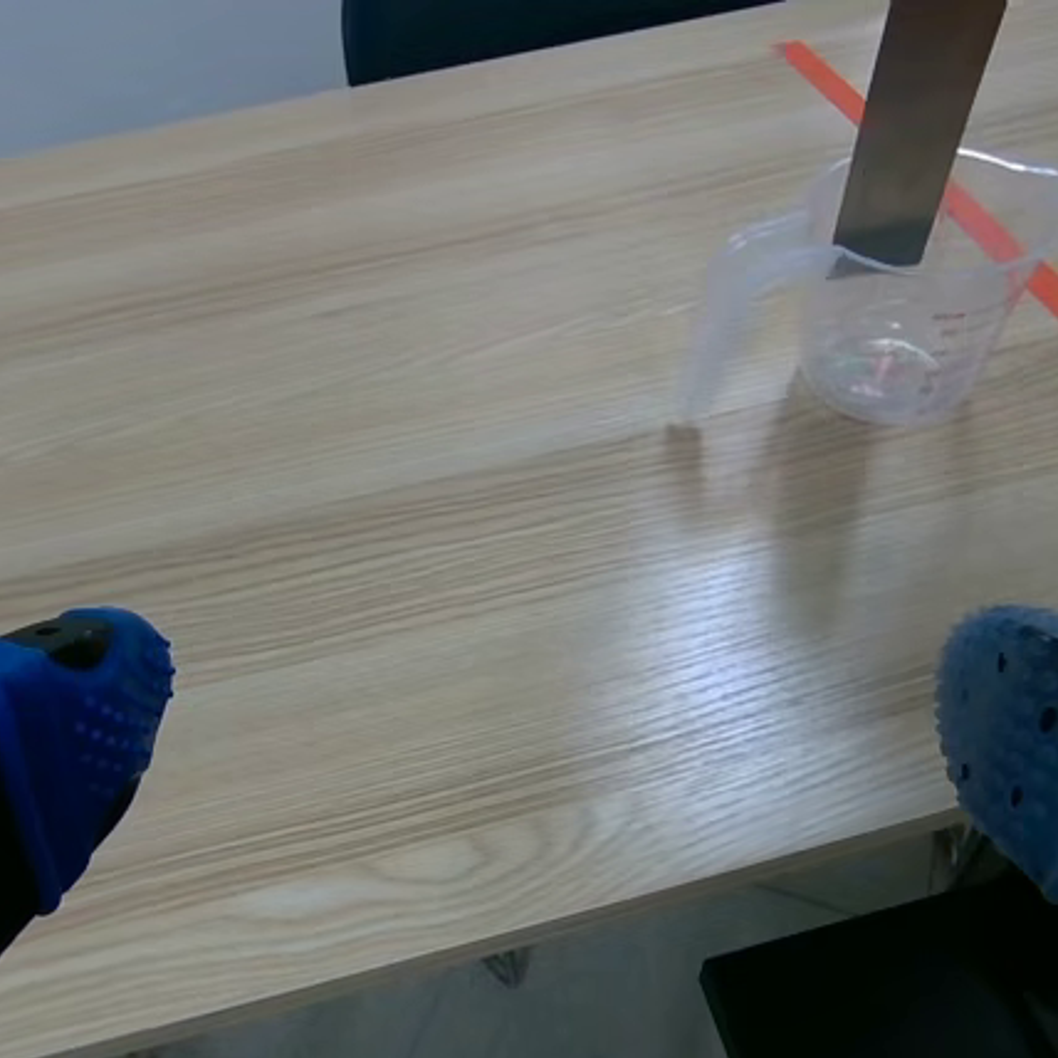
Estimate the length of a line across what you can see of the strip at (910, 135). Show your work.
Physical size: about 3.8 cm
Edge pixels: (860, 119), (959, 151)
Size in the image = sqrt((959 - 860)^2 + (151 - 119)^2) = 104 px
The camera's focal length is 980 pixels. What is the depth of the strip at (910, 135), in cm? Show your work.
Depth = focal length * physical size / size in the image = 980 * 3.8 / 104 = 35.8 cm
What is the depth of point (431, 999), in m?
1.03
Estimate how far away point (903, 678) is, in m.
0.35
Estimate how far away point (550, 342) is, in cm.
47.6
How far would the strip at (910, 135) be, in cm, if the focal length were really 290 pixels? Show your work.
Depth = focal length * physical size / size in the image = 290 * 3.8 / 104 = 10.6 cm
